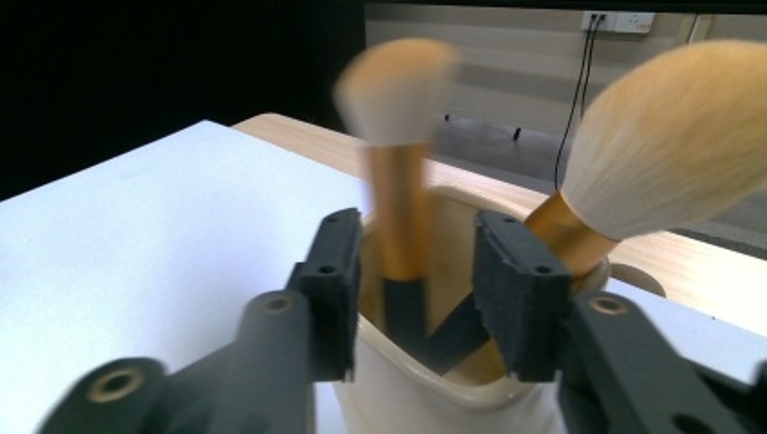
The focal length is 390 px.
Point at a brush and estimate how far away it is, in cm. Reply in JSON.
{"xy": [666, 161], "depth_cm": 8.6}
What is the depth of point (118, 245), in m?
0.336
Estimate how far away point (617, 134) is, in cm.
9.2
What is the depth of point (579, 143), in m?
0.104
